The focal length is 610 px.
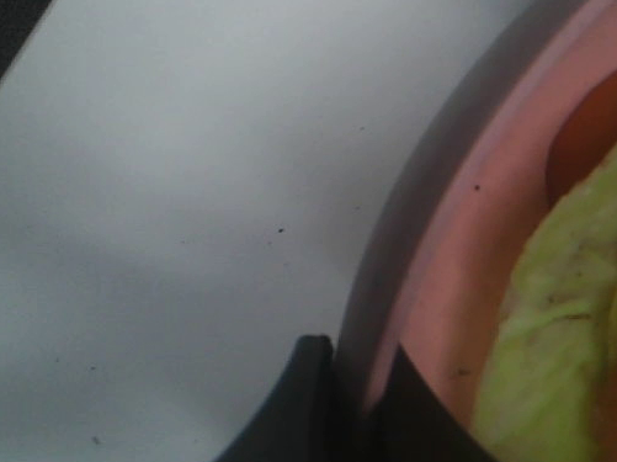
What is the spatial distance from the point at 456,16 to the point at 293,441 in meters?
0.184

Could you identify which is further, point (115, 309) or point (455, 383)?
point (115, 309)

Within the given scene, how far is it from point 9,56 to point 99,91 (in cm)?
2.5

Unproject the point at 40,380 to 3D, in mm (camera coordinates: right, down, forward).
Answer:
(-91, 51, 218)

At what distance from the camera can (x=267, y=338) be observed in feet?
0.802

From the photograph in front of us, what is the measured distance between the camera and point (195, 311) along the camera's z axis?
22.9 centimetres

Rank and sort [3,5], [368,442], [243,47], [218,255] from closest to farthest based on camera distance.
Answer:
1. [368,442]
2. [3,5]
3. [243,47]
4. [218,255]

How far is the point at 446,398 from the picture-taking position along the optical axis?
0.367 ft

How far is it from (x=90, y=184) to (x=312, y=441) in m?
0.143

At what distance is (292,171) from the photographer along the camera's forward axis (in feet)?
0.725

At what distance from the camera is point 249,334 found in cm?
24.1

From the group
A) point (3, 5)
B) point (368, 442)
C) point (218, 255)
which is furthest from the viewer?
point (218, 255)

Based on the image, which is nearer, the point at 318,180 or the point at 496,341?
the point at 496,341

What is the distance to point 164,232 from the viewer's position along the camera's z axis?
213 millimetres

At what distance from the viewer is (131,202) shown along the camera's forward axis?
0.674ft

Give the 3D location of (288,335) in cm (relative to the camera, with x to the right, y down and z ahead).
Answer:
(-0.8, 4.2, 24.7)

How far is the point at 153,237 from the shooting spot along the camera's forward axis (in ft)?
0.697

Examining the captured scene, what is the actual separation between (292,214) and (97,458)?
117 millimetres

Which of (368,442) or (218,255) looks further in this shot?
(218,255)

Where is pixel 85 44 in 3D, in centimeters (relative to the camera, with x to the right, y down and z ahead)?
(-6.5, -5.4, 18.3)

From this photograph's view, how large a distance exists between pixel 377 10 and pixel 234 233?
0.303 feet

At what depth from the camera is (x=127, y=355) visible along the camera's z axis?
22.6 cm
